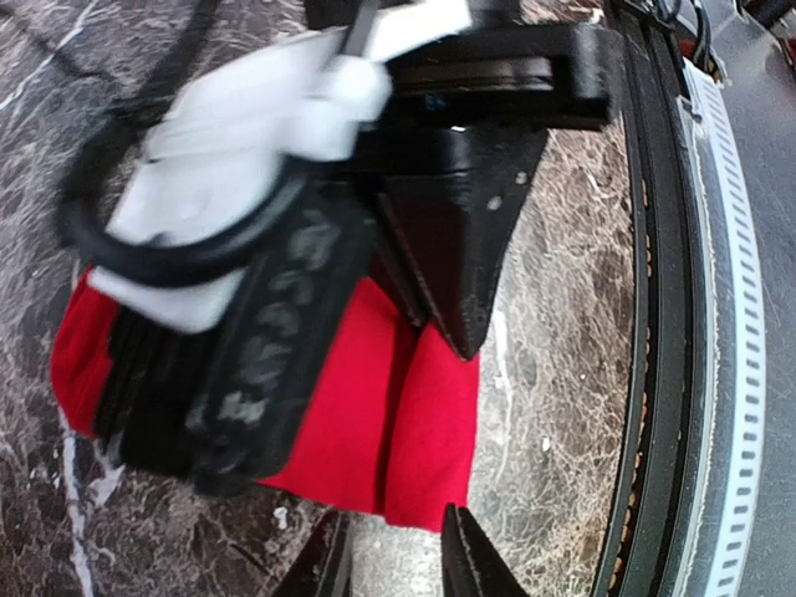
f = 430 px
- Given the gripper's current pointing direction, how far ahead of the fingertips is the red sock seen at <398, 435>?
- ~4.1 cm
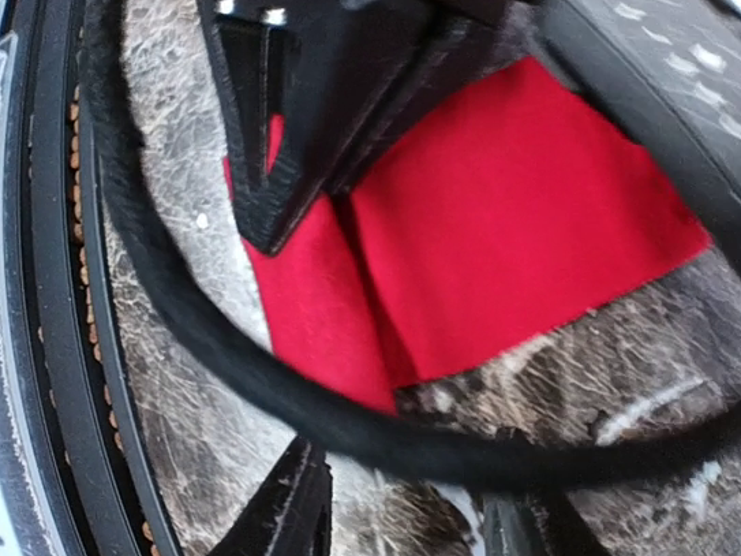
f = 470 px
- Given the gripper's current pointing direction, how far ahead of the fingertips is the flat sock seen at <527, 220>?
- ~6.9 cm
